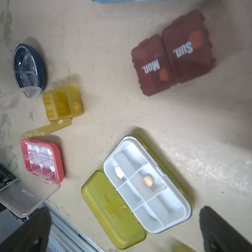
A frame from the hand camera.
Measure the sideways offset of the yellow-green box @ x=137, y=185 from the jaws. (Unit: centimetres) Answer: Roughly 1.1cm to the right.
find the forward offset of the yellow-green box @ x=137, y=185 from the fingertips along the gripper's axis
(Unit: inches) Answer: Approximately 2.5in.
